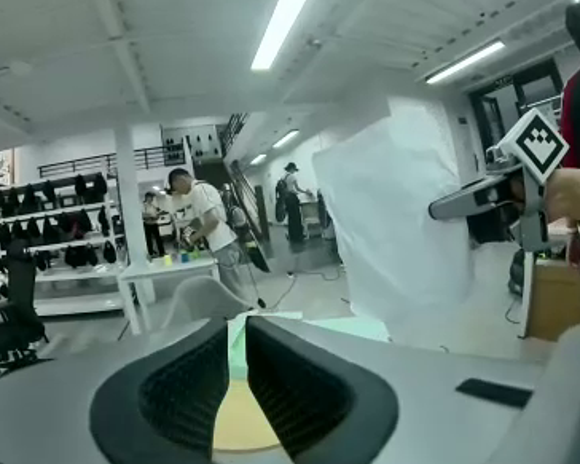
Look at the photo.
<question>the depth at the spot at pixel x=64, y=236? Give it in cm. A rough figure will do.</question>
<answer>From the lens, the spot at pixel x=64, y=236 is about 205 centimetres away.</answer>
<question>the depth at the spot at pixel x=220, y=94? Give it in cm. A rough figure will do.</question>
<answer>From the lens, the spot at pixel x=220, y=94 is about 309 centimetres away.</answer>
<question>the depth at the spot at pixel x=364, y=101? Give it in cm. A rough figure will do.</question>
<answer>From the lens, the spot at pixel x=364, y=101 is about 360 centimetres away.</answer>
